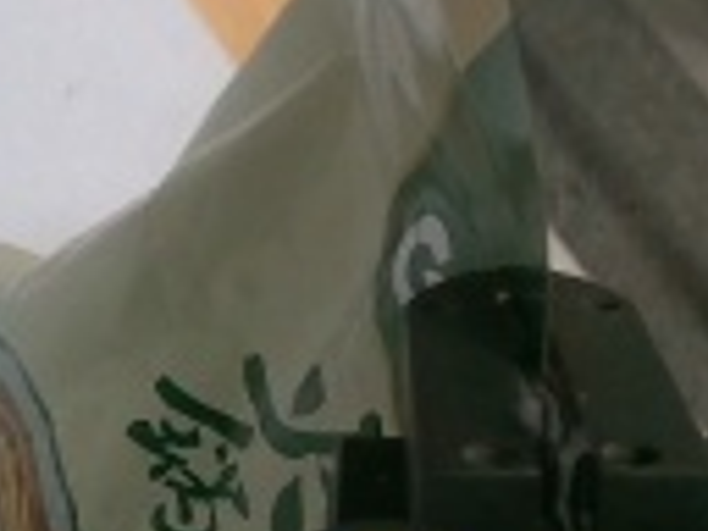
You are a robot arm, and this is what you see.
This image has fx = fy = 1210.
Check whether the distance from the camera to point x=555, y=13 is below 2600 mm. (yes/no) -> yes
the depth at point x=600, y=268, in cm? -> 140.6 cm
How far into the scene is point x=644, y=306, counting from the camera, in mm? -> 1405 mm
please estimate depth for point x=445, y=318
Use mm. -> 106 mm
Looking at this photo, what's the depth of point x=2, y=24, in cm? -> 35.1 cm
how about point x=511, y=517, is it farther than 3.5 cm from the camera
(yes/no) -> yes
